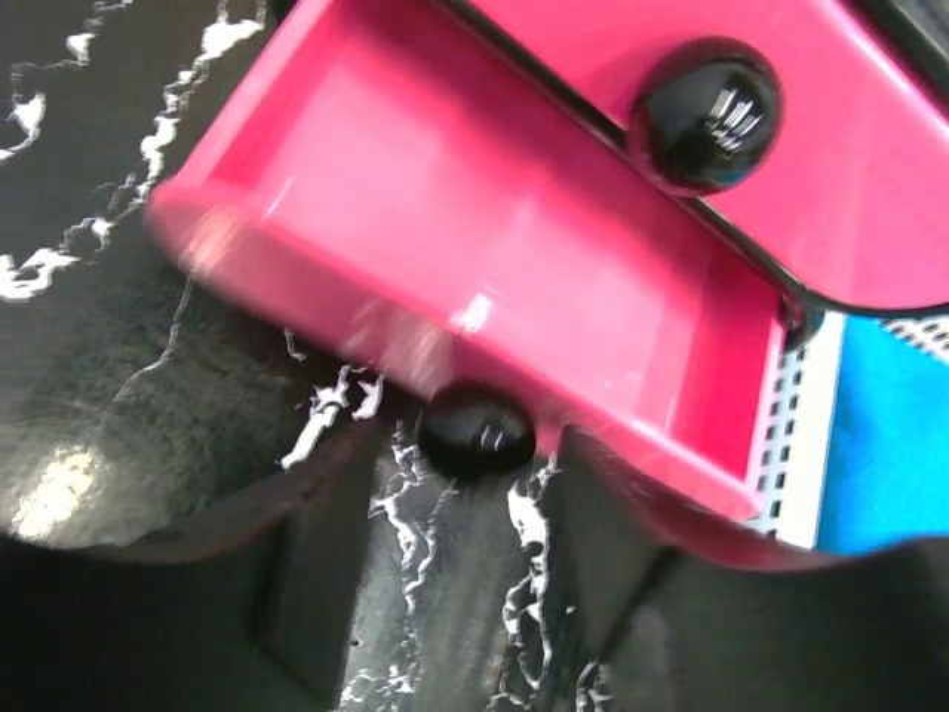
1. where's the dark round knob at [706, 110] relative to the fingertips? xyz in inches, axes x right, y down, z forward
1.8, -2.7, -1.5
